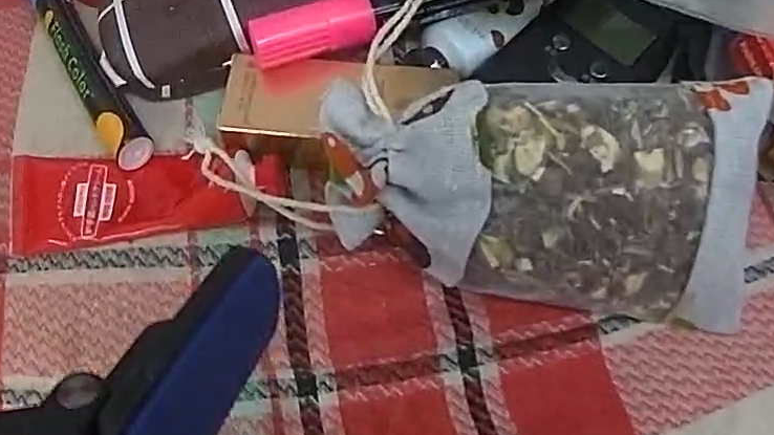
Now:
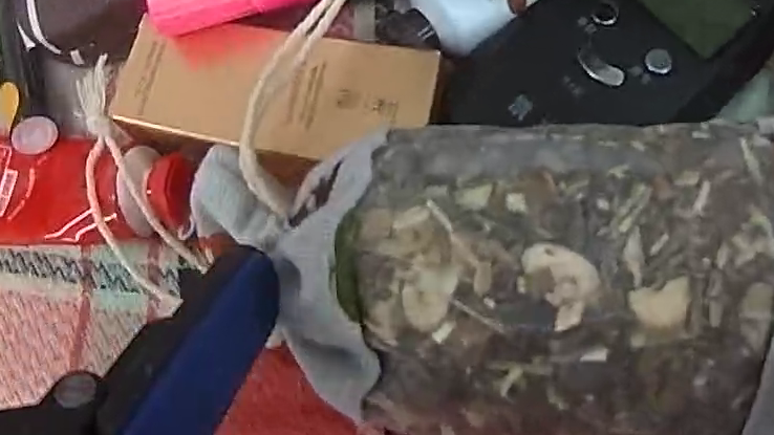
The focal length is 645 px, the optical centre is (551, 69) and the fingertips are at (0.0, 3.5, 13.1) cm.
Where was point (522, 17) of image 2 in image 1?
[504, 48]
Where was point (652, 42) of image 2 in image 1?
[593, 58]
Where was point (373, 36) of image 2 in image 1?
[403, 65]
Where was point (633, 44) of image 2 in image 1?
[581, 60]
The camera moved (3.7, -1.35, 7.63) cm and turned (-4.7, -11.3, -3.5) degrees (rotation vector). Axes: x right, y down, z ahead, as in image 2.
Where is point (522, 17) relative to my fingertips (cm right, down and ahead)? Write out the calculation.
Match in image 1: (504, 48)
Lens distortion: small
Without the rotation = (504, 48) rotated by (4.7, 11.3, 3.5) degrees = (635, -5)
Parallax in x = 635 - 522 = 113 px
Pixels from centre = 635 - 551 = 84 px
Depth = (focal length * move right - pixels from centre * move ahead) / parallax = (645 * 3.7 - 84 * 7.63) / 113 = (2386.5 - 640.92) / 113 = 1745.58 / 113 = 15.4 cm
Right of the camera = (x - centre x) * depth / focal length = (522 - 551) * 15.4 / 645 = -0.7 cm
Down from the camera = (y - centre y) * depth / focal length = (17 - 69) * 15.4 / 645 = -1.2 cm
From the fingertips = (right, down, depth) - fingertips = (-0.7, -1.2, 15.4) - (0.0, 3.5, 13.1) = (-0.7, -4.7, 2.3) cm
Is that point where the fingertips would close? no
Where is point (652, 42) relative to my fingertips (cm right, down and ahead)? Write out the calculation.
Match in image 1: (593, 58)
Lens distortion: small
Without the rotation = (593, 58) rotated by (4.7, 11.3, 3.5) degrees = (727, 10)
Parallax in x = 727 - 652 = 75 px
Pixels from centre = 727 - 551 = 176 px
Depth = (focal length * move right - pixels from centre * move ahead) / parallax = (645 * 3.7 - 176 * 7.63) / 75 = (2386.5 - 1342.88) / 75 = 1043.62 / 75 = 13.9 cm
Right of the camera = (x - centre x) * depth / focal length = (652 - 551) * 13.9 / 645 = 2.2 cm
Down from the camera = (y - centre y) * depth / focal length = (42 - 69) * 13.9 / 645 = -0.6 cm
From the fingertips = (right, down, depth) - fingertips = (2.2, -0.6, 13.9) - (0.0, 3.5, 13.1) = (2.2, -4.1, 0.8) cm
Is that point where the fingertips would close? no
